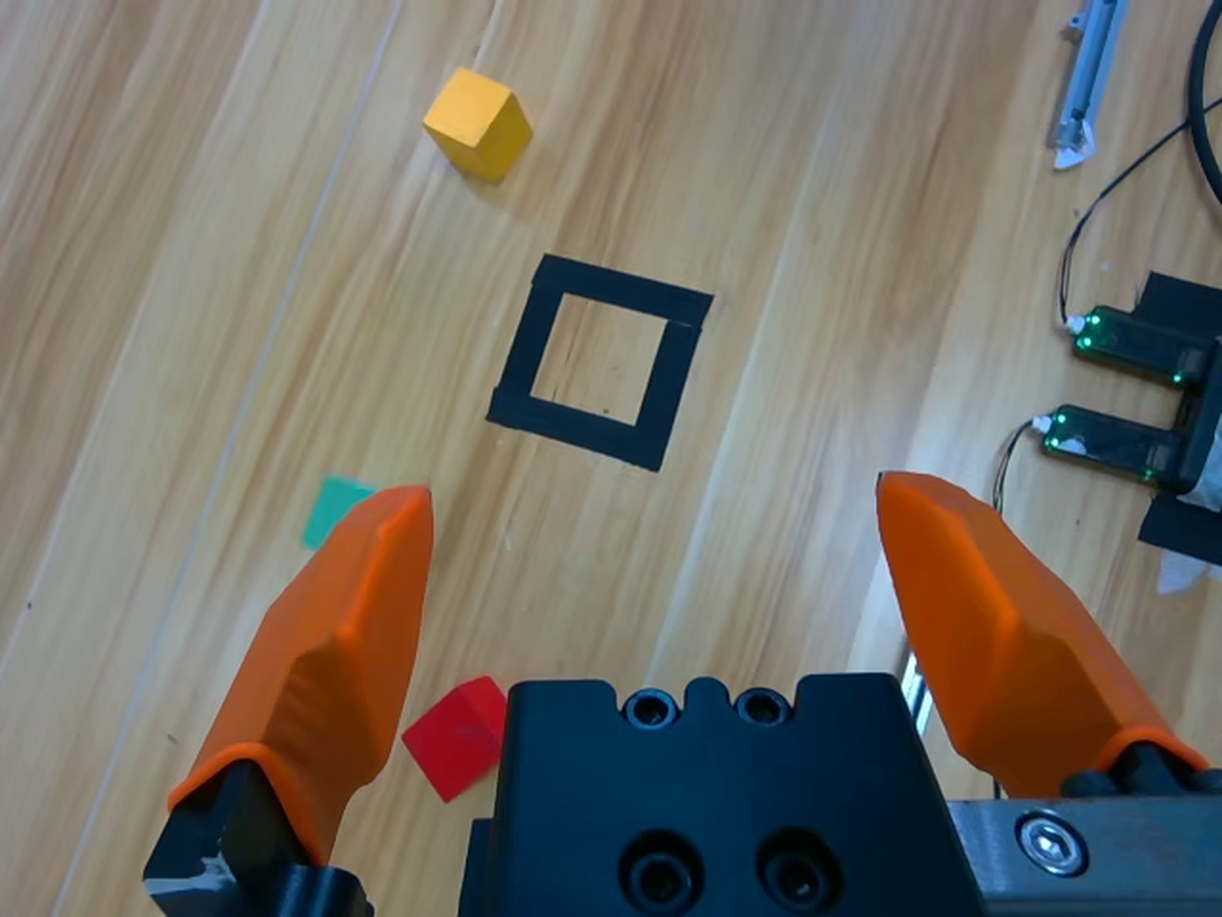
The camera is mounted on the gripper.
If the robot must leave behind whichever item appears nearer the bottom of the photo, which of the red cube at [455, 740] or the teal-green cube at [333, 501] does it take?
the teal-green cube
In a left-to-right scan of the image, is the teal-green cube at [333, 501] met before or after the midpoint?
before
